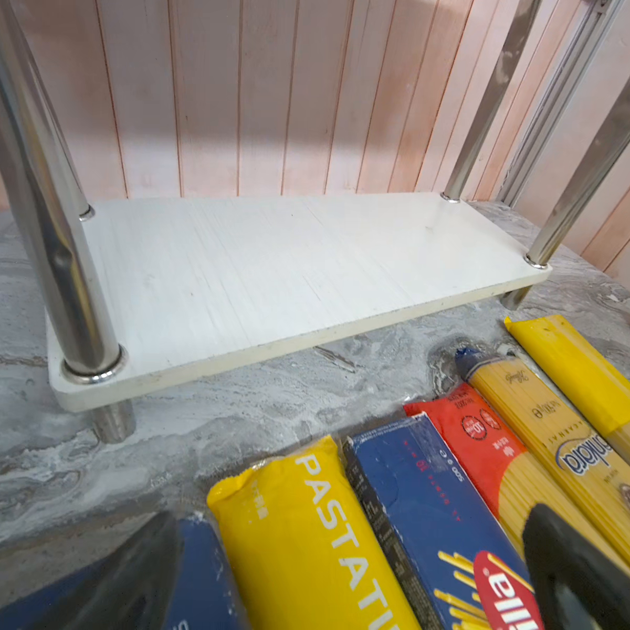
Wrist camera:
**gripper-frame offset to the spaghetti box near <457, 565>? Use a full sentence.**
Move the gripper 0.059 m right, 0.113 m down and 0.056 m forward.

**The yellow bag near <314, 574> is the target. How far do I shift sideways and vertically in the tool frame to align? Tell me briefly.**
Move 0.019 m left and 0.105 m down.

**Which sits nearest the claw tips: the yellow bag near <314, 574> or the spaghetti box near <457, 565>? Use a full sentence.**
The jaws are nearer to one of the yellow bag near <314, 574> and the spaghetti box near <457, 565>, namely the yellow bag.

